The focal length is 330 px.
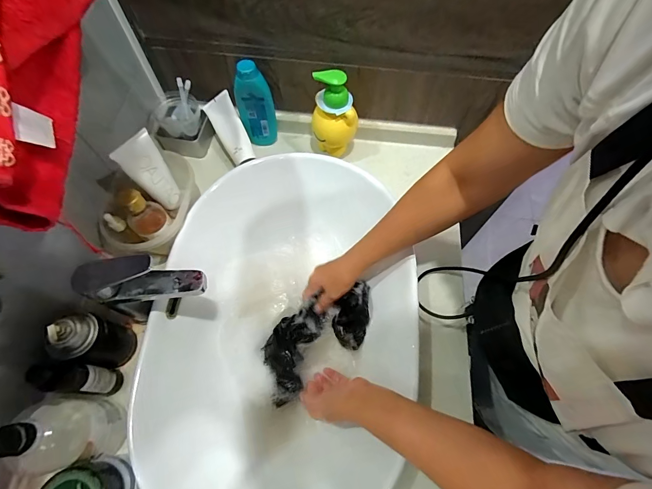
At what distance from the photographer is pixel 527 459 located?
11.49 inches

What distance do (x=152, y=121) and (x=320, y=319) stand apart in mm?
504

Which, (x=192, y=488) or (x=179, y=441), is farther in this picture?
(x=179, y=441)

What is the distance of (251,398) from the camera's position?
52.3cm

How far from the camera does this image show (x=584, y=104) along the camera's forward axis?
232 millimetres

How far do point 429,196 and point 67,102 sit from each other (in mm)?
390

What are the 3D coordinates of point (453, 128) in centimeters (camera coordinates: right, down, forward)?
(25.3, -22.7, 67.1)

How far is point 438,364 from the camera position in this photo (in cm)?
50.9

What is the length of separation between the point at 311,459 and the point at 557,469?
0.31 metres

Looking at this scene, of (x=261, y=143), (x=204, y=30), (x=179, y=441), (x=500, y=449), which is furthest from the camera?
(x=261, y=143)

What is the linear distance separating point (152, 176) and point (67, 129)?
22.3 centimetres

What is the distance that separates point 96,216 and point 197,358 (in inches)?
10.86

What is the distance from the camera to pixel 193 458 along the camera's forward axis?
446mm

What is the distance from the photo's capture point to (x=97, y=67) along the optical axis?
56.1cm

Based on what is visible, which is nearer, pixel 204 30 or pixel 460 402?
pixel 460 402

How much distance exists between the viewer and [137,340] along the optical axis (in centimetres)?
52.4

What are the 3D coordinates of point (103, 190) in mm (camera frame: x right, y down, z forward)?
(-352, -84, 538)

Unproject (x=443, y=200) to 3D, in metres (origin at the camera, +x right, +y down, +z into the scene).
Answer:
(0.148, -0.054, 0.421)

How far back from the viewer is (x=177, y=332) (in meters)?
0.54

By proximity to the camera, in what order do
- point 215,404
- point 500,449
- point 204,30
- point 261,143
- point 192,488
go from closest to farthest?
point 500,449 < point 192,488 < point 215,404 < point 204,30 < point 261,143

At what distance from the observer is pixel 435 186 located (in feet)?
1.39

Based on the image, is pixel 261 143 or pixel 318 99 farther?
pixel 261 143

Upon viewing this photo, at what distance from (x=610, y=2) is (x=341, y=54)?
42.5cm
